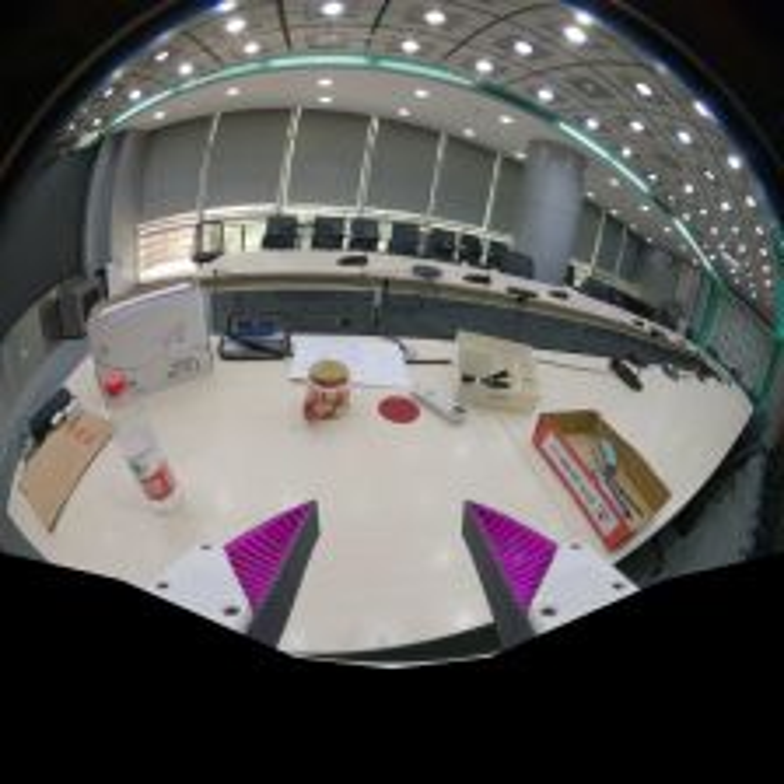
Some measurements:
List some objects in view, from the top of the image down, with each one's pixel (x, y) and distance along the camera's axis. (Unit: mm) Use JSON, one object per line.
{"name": "black office chair", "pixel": [365, 232], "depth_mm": 4488}
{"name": "black office chair", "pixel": [327, 232], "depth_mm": 4063}
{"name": "black office chair", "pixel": [281, 232], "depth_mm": 3896}
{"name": "black office chair", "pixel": [404, 239], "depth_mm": 4557}
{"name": "black office chair", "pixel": [442, 243], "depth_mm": 4898}
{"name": "black office chair", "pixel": [470, 246], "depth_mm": 5385}
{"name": "black office chair", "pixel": [495, 257], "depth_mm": 5760}
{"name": "black office chair", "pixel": [516, 264], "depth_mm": 3248}
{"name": "black office chair", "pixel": [593, 288], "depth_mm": 3245}
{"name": "white cardboard box", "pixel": [155, 337], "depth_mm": 511}
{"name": "white cardboard box", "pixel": [477, 351], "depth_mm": 756}
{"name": "white paper sheet", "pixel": [369, 362], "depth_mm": 804}
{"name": "white remote control", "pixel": [428, 397], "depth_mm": 682}
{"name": "red floral mug", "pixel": [327, 397], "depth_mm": 570}
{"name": "red round coaster", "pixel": [400, 411], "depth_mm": 660}
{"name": "clear plastic bottle", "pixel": [134, 435], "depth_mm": 269}
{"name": "red cardboard box", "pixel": [565, 439], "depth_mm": 659}

